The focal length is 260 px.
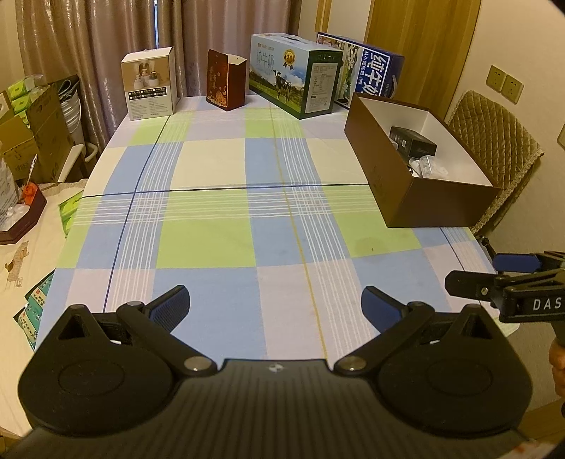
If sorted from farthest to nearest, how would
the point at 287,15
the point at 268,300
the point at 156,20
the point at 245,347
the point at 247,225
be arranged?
the point at 287,15
the point at 156,20
the point at 247,225
the point at 268,300
the point at 245,347

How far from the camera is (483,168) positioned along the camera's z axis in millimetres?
421

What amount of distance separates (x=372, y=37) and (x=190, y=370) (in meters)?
0.936

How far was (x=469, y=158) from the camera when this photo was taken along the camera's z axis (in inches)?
18.24

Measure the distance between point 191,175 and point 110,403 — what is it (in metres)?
0.489

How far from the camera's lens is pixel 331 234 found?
0.421 m

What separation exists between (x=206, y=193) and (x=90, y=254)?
0.234m

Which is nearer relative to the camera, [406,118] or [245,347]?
[245,347]

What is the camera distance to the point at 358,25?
673 millimetres

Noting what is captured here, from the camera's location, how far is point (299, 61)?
0.571 meters

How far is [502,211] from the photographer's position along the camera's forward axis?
2.241ft

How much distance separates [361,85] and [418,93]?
0.359m

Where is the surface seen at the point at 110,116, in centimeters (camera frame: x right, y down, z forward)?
(-107.4, -69.7, 136.2)

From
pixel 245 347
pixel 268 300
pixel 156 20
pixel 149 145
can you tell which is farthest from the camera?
pixel 156 20

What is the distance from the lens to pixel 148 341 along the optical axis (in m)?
0.067

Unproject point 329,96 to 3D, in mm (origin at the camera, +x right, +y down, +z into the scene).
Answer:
(154, -361, 677)

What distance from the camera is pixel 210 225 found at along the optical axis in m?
0.413

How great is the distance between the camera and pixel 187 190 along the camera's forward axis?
46.1cm

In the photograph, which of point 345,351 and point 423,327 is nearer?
point 423,327

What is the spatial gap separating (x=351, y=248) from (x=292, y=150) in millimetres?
278

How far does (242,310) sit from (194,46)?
150.5 cm

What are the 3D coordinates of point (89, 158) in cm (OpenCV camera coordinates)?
(-115.6, -40.9, 130.1)

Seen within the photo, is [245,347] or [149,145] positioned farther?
[149,145]
